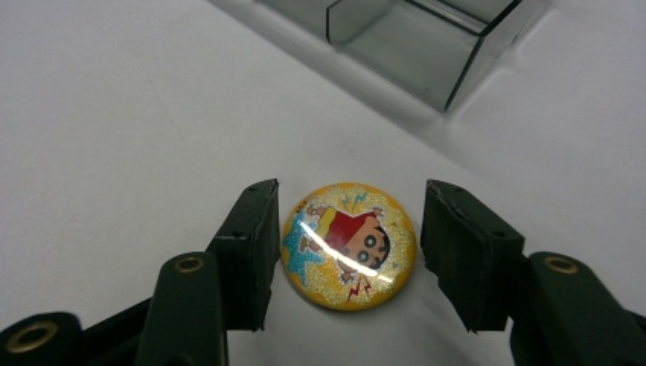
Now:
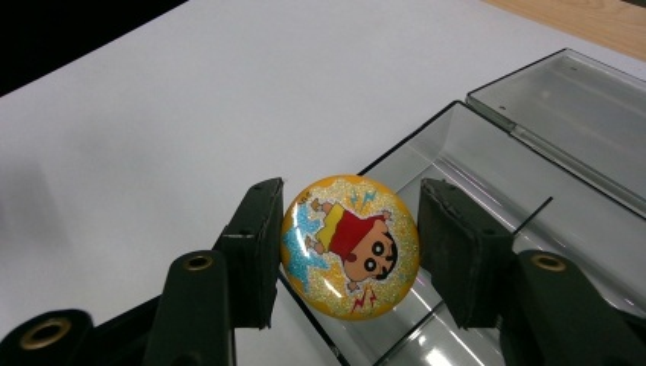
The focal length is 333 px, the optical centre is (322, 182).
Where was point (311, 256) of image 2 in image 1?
moved
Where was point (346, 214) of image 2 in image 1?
moved
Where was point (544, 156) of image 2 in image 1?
out of view
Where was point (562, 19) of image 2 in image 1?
out of view
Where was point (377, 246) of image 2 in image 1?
moved
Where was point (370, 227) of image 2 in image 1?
moved
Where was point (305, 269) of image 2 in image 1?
moved
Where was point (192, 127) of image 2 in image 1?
out of view
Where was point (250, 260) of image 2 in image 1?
on the gripper
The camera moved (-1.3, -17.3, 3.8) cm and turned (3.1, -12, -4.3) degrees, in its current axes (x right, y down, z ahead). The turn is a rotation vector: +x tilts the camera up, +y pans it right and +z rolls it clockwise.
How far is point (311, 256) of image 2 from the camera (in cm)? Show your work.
Same point in image 1: it moved, so can't triangulate
Depth by eye ≈ 8.4 cm
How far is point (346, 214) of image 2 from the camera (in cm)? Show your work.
Same point in image 1: it moved, so can't triangulate
Depth by eye ≈ 8.8 cm
